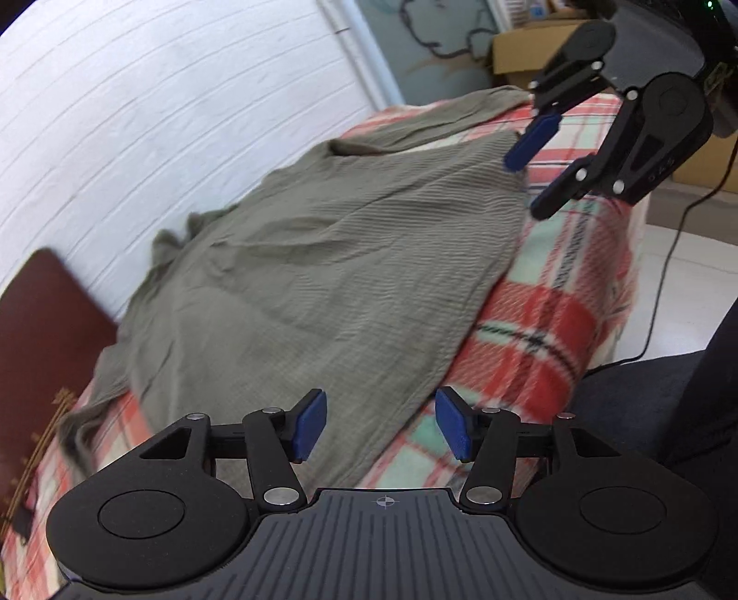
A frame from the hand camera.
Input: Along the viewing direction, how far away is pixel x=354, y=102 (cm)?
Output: roughly 76.0 cm
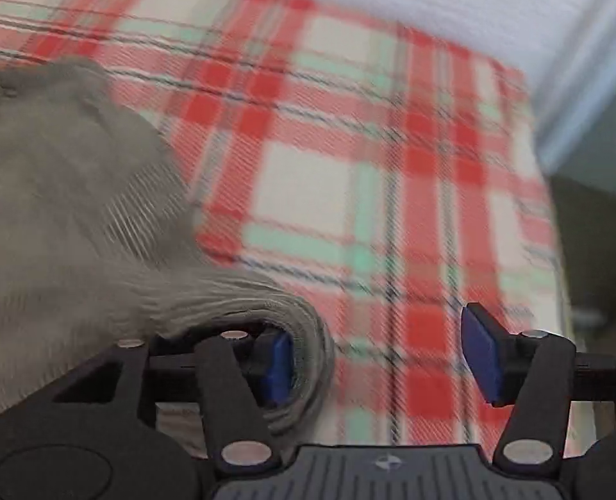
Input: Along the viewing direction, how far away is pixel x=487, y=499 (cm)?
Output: roughly 5.0 cm
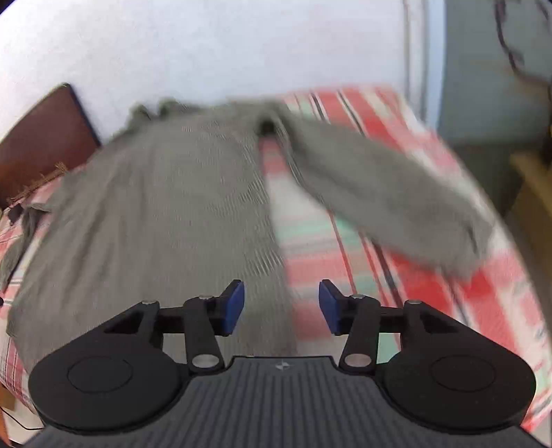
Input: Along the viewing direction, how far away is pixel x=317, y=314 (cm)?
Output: roughly 20.4 cm
